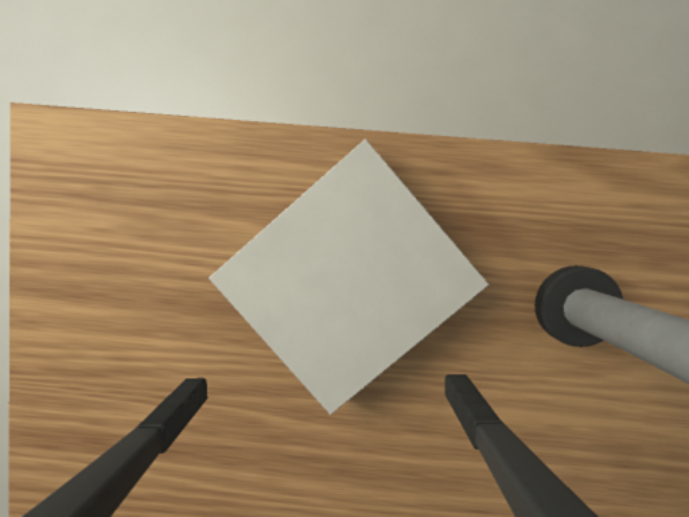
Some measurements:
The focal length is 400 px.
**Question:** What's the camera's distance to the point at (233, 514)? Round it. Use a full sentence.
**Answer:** The point at (233, 514) appears at a camera distance of 50 cm.

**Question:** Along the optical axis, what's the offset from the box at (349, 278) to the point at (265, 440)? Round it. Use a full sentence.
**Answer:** The point at (265, 440) is more remote from the camera than the box at (349, 278) by 8 cm.

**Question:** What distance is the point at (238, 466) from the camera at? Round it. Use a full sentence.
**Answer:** The point at (238, 466) has a depth from the camera of 50 cm.

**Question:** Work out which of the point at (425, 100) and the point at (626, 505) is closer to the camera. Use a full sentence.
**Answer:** Looking at the point at (425, 100) and the point at (626, 505), what sits nearer the lens is the point at (626, 505).

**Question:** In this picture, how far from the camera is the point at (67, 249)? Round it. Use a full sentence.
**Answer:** The point at (67, 249) lies at roughly 48 cm from the camera.

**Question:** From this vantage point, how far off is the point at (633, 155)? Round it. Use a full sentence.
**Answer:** The point at (633, 155) lies at roughly 45 cm from the camera.

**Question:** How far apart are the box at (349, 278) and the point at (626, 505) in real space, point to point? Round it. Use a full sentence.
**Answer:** Taking depth into account, the box at (349, 278) and the point at (626, 505) are 44 cm apart.

